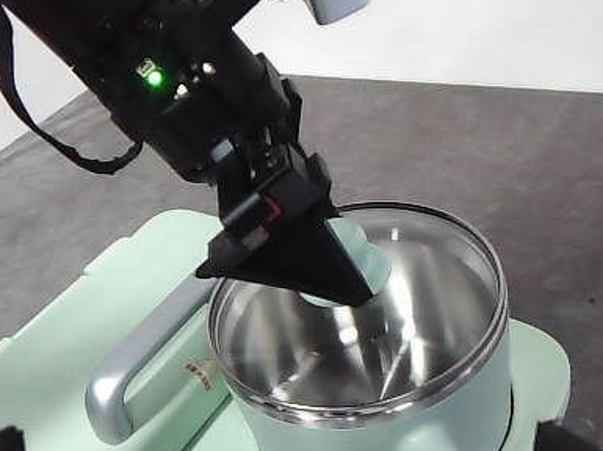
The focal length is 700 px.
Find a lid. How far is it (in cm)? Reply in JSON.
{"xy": [386, 357], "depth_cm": 38.3}
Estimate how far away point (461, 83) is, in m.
0.819
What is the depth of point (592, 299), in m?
0.523
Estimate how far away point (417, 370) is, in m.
0.373
